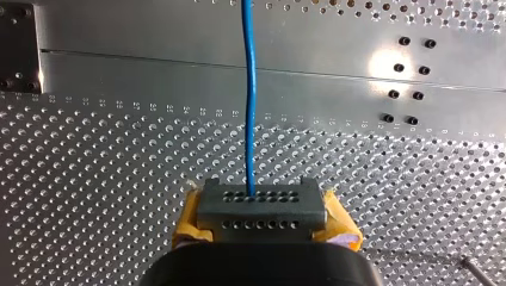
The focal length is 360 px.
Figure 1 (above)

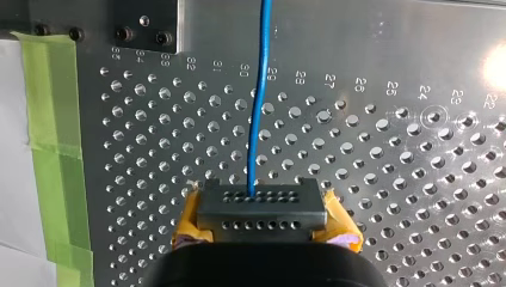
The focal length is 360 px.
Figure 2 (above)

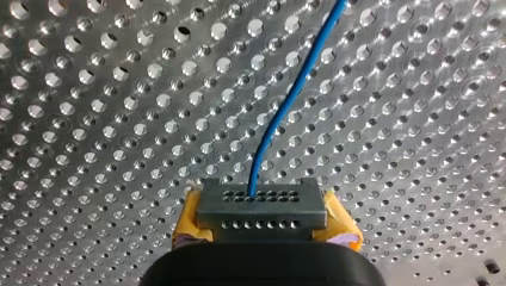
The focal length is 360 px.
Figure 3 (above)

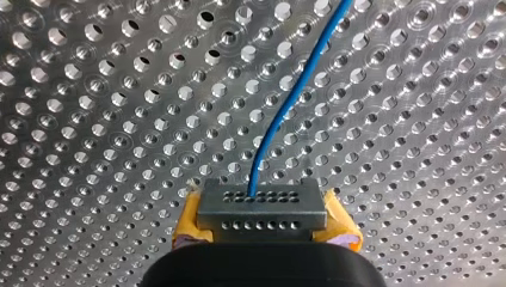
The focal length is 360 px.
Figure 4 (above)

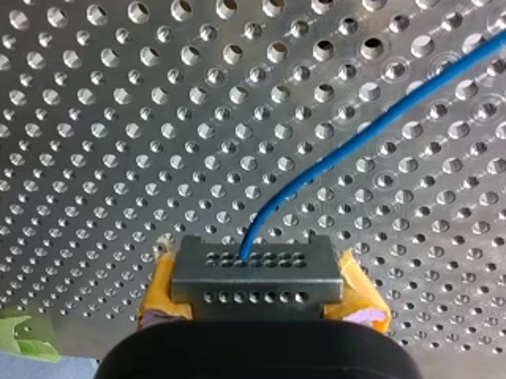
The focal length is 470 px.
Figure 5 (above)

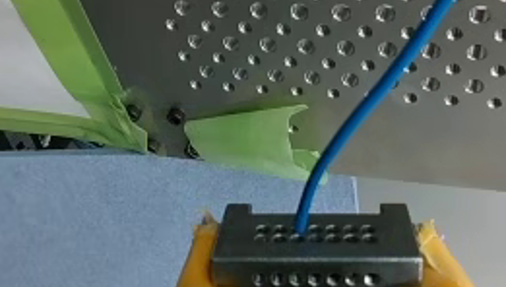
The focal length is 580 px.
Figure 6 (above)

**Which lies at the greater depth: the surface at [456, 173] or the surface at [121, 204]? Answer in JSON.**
{"result": "surface at [121, 204]"}

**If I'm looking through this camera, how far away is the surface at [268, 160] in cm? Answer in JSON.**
{"result_cm": 33.9}

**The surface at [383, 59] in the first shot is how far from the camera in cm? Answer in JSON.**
{"result_cm": 42.0}

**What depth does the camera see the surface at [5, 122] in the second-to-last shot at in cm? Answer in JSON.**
{"result_cm": 26.5}

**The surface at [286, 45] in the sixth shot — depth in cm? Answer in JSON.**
{"result_cm": 29.1}

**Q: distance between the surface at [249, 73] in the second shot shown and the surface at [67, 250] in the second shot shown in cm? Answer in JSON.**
{"result_cm": 25.0}

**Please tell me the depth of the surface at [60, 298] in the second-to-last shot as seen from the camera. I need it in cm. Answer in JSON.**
{"result_cm": 37.1}

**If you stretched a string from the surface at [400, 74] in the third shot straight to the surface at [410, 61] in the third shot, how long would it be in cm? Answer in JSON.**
{"result_cm": 0.9}

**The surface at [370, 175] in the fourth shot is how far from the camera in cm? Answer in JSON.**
{"result_cm": 25.3}

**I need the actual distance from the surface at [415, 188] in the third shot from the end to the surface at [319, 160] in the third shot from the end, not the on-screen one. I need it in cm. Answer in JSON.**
{"result_cm": 7.6}

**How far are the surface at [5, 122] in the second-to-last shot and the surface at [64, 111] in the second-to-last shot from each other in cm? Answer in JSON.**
{"result_cm": 4.0}

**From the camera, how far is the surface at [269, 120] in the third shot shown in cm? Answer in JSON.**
{"result_cm": 23.4}

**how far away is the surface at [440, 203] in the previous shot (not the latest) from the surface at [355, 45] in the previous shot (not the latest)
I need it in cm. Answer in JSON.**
{"result_cm": 9.7}

